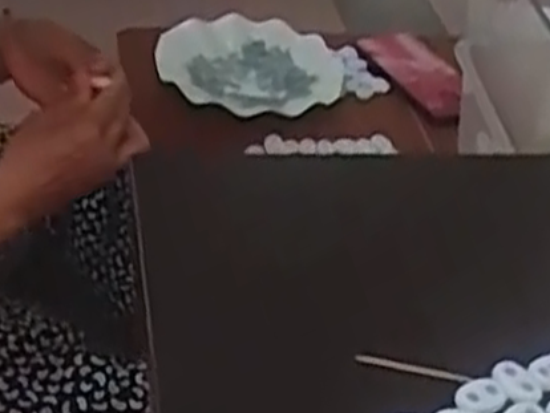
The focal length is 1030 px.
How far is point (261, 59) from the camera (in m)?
1.034
